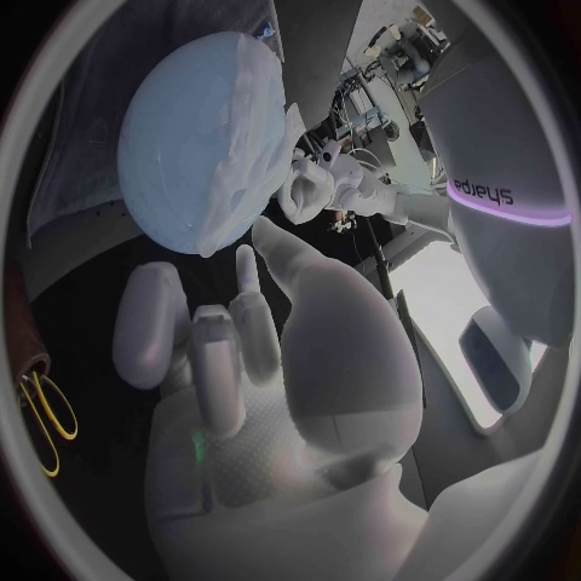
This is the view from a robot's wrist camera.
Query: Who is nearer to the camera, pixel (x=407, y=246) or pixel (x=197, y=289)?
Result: pixel (x=197, y=289)
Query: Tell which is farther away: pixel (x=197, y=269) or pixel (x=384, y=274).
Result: pixel (x=197, y=269)
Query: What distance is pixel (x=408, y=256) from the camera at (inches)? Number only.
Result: 93.9
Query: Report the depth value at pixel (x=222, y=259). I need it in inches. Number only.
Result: 42.2
